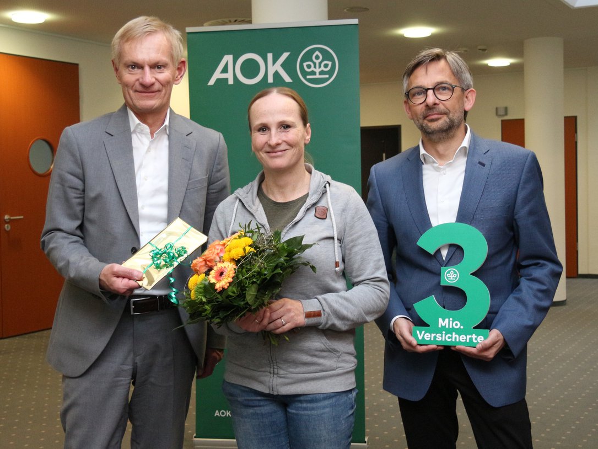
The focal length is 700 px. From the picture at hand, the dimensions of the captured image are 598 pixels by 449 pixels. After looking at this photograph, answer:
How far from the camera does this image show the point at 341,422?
1.90 m

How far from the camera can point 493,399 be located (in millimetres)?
2100

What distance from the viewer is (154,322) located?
209 cm

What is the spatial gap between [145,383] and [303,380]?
54 centimetres

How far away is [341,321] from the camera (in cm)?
186

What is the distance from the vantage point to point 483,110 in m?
10.9

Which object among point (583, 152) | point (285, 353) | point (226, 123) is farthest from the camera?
point (583, 152)

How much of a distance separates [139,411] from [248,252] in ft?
2.41

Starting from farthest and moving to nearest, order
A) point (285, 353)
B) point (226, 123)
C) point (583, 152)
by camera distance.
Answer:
point (583, 152)
point (226, 123)
point (285, 353)

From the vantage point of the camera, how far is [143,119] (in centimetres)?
215

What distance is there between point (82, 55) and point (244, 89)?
4648 millimetres

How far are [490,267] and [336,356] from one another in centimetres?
57

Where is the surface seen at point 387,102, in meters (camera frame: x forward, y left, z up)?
(11.45, -1.44, 1.98)

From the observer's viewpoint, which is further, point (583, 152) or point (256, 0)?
point (583, 152)

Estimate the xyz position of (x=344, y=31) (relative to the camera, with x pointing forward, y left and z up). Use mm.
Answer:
(3360, -215, 918)

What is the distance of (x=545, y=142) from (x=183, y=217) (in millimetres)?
6653

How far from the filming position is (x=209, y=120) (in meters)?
3.52

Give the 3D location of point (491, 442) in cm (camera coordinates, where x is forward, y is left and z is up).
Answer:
(214, -58, -66)

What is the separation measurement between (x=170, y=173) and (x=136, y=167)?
0.11m

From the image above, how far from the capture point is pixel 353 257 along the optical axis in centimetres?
193

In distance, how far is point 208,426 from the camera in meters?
3.72

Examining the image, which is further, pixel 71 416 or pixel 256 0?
pixel 256 0
